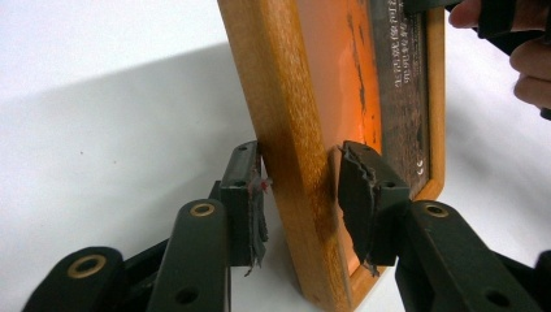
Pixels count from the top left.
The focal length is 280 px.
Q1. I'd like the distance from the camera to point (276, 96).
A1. about 3 in

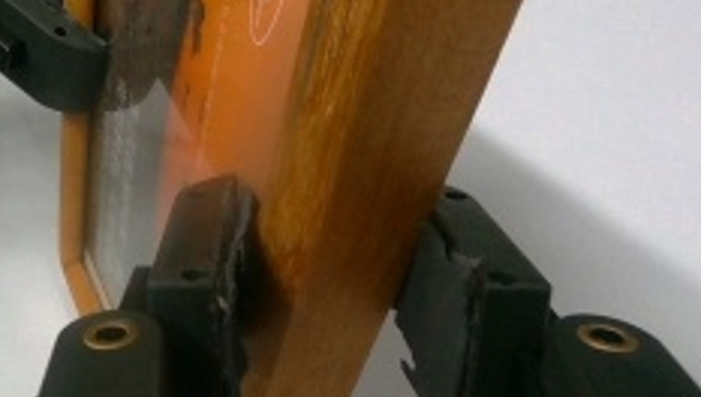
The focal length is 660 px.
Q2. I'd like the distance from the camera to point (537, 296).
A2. about 3 in

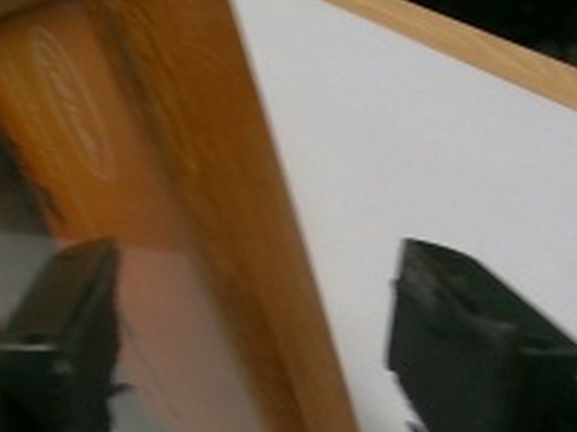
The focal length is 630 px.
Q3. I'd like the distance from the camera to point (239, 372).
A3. about 6 in

